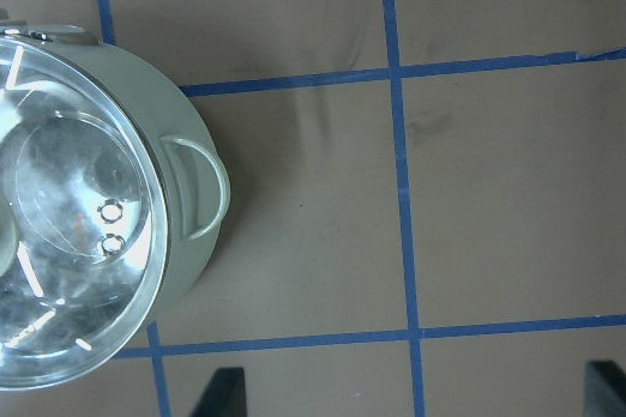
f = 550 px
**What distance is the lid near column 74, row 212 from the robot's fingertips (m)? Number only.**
0.377

